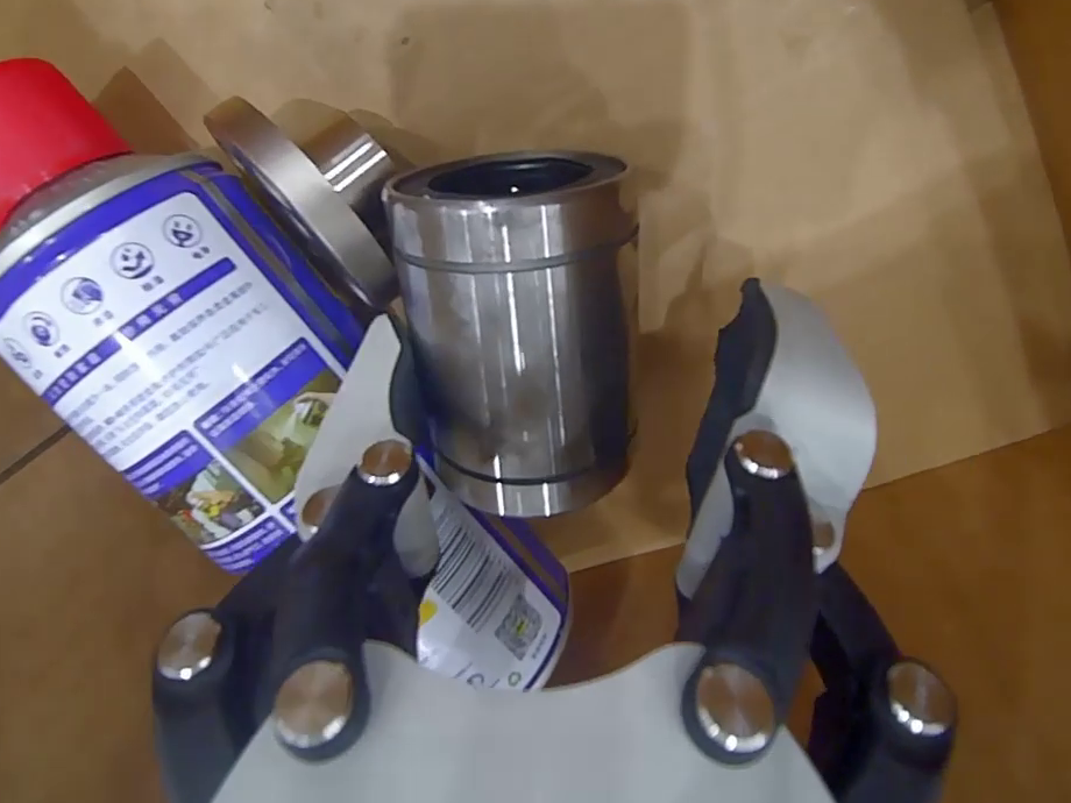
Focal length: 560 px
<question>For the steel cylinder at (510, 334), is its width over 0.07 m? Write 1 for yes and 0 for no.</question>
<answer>0</answer>
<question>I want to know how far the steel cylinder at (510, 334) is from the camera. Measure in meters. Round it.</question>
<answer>0.10 m.</answer>
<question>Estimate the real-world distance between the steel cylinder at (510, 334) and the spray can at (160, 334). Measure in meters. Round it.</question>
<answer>0.07 m.</answer>
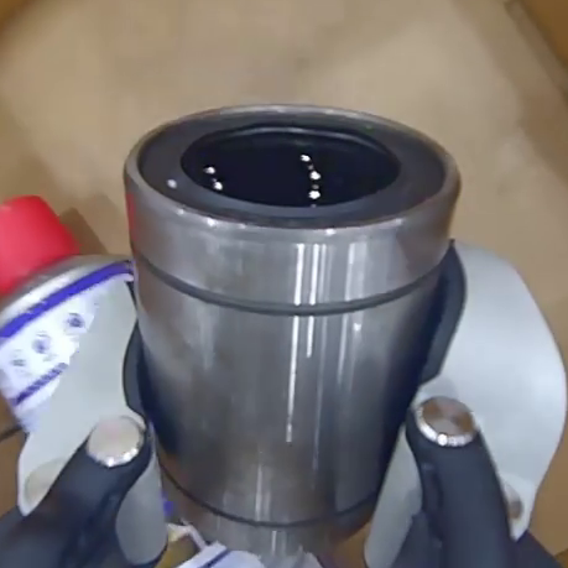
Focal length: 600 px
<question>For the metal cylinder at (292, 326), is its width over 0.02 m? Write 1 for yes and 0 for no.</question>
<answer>1</answer>
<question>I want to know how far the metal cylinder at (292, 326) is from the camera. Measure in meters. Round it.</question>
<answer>0.08 m.</answer>
